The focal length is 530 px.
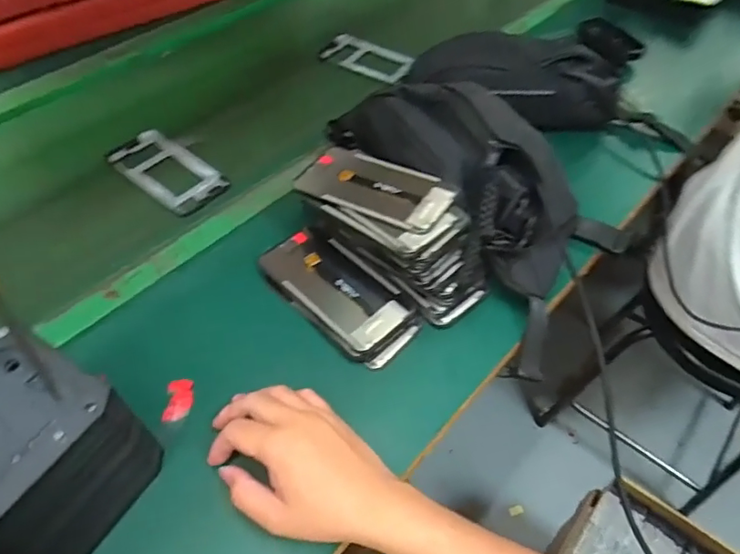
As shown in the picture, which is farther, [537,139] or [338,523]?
[537,139]

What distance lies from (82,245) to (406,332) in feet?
1.31

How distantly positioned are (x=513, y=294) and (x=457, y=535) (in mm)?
236

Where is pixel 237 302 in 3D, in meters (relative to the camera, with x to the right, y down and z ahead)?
(-0.136, 0.026, 0.540)

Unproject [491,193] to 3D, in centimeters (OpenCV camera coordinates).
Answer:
(11.7, -8.0, 50.4)

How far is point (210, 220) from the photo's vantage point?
59.3 cm

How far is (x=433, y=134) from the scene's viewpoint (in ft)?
1.75

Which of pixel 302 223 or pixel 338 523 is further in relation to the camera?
pixel 302 223

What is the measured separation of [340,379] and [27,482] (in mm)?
286

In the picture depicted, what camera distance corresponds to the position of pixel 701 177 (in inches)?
31.05

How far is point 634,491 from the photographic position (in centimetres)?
76.4

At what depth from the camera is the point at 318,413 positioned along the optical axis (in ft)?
1.35

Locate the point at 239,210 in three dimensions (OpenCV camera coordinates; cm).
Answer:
(-14.8, -7.5, 59.6)

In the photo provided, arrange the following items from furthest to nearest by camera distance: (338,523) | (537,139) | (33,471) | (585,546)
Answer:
(585,546)
(537,139)
(338,523)
(33,471)

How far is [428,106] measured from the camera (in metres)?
0.53

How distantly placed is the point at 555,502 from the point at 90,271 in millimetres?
1131

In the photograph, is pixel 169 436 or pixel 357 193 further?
pixel 357 193

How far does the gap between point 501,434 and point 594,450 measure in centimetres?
22.2

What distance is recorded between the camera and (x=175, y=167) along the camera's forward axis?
66.7 centimetres

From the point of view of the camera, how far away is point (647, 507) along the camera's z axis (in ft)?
2.50

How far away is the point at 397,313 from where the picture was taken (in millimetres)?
493

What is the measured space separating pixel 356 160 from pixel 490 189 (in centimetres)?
13.9

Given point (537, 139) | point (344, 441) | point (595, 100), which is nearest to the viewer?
point (344, 441)
